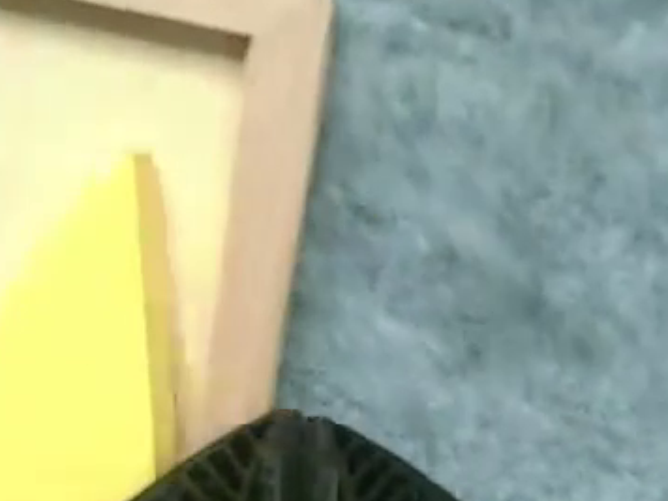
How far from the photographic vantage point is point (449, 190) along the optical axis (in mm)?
120

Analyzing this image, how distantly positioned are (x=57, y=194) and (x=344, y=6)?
0.159ft

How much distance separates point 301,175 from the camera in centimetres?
11.3

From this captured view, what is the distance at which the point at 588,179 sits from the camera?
0.388ft

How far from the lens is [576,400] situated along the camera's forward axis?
0.12 m

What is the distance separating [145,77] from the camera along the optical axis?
118 mm

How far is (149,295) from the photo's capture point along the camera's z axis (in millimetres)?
121

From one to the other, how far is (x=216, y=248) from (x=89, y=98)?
0.03 meters

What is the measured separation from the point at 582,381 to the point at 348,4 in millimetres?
64

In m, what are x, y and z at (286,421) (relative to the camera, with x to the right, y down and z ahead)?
(-0.007, 0.023, 0.115)

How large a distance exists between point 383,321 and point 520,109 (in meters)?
0.04

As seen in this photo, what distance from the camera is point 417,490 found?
4.18 inches

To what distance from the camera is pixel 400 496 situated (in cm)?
10.6

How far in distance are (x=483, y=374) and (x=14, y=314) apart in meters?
0.07

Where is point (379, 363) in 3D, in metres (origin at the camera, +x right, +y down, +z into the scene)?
(0.007, 0.017, 0.126)

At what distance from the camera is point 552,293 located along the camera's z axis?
0.12 meters

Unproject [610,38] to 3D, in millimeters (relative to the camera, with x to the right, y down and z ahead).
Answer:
(37, -29, 114)
